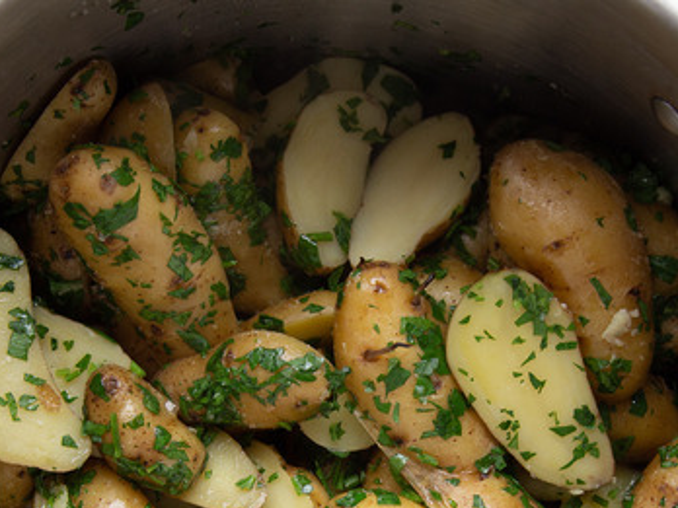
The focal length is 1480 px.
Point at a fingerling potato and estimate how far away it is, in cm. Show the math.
Position in the image: (579, 254)
Edge pixels: (521, 143), (643, 380)
Span in pixels = √((643 - 521)² + (380 - 143)²) = 267 px
Actual span ≈ 6.2 cm
Depth = focal length · actual span / span in pixels = 1480 · 6.2 / 267 = 34.4 cm
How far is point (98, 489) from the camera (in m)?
0.335
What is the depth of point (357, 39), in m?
0.361
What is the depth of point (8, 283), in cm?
34.1
